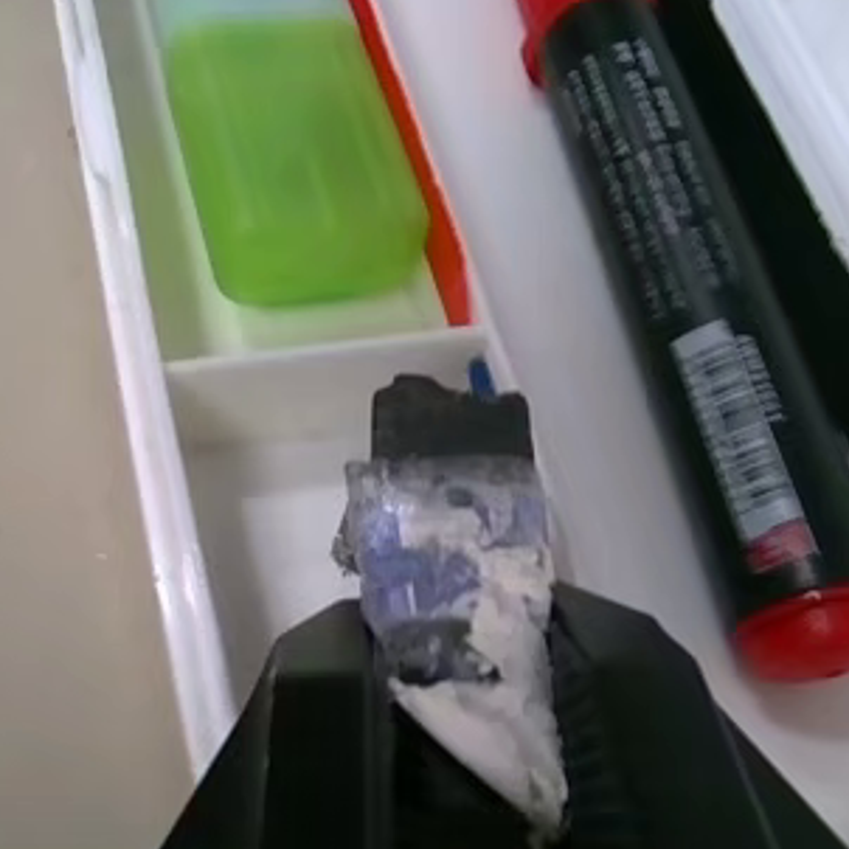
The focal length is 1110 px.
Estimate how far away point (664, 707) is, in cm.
7.3
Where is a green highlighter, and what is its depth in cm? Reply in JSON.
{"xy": [310, 206], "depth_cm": 13.4}
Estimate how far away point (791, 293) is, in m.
0.141
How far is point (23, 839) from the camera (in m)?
0.115
